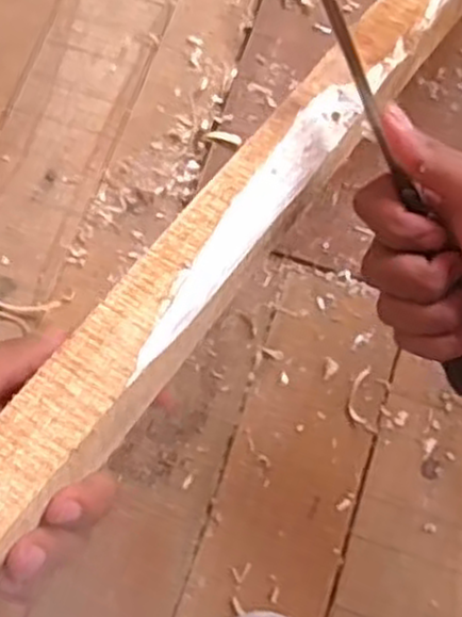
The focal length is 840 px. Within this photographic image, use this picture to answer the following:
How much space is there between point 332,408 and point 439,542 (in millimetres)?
108

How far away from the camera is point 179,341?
36.3 centimetres

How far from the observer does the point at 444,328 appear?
412 mm

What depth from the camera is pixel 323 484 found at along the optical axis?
57.4 centimetres

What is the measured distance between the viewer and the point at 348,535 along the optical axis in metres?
0.567

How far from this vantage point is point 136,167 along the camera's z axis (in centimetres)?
62.6

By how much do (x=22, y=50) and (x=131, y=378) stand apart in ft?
1.312

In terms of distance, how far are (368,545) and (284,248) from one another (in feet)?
0.683

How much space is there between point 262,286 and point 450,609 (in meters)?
0.239

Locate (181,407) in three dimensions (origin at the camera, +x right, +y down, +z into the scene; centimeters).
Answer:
(-3.5, 6.7, 57.0)

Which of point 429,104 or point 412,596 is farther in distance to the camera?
point 429,104

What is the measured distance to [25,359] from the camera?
1.080ft

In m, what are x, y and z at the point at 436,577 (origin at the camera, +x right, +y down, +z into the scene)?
(0.130, 0.171, 0.564)

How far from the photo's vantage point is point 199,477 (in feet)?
1.837

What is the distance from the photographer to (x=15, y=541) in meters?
0.302

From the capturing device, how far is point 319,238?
618mm

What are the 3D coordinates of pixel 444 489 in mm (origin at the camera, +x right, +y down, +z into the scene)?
(139, 119, 582)

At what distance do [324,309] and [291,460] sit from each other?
111 mm

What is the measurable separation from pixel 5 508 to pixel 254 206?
0.177 metres

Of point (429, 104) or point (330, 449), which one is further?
point (429, 104)
